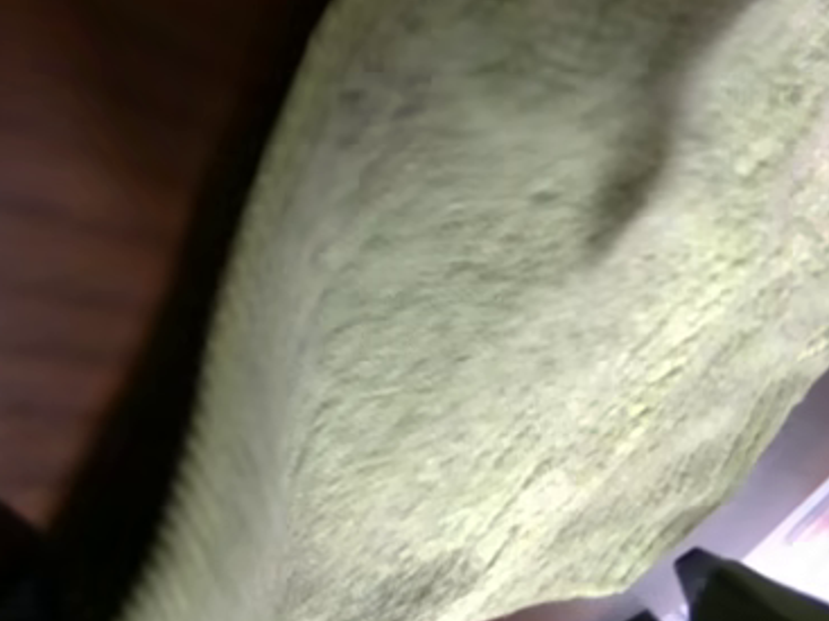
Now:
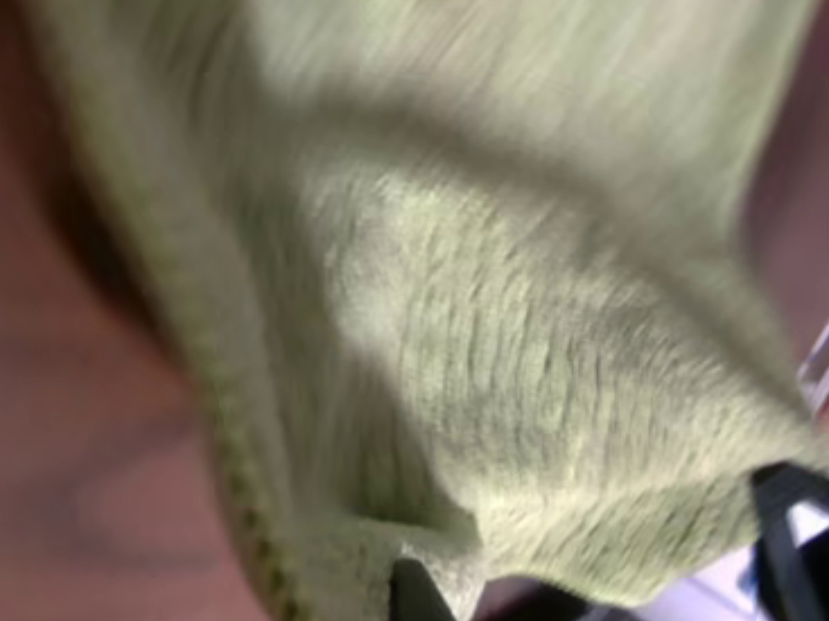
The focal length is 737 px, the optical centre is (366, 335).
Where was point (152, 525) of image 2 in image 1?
hidden
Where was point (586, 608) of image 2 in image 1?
out of view
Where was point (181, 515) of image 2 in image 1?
hidden
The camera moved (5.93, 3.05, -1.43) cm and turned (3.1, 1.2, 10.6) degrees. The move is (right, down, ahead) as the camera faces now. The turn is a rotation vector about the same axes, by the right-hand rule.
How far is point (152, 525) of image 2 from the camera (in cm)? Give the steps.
Same point in image 1: hidden, so can't triangulate
Depth by eye ~ 19.4 cm
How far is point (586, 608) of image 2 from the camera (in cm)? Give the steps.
Same point in image 1: out of view, so can't triangulate
Depth by eye ~ 52.1 cm
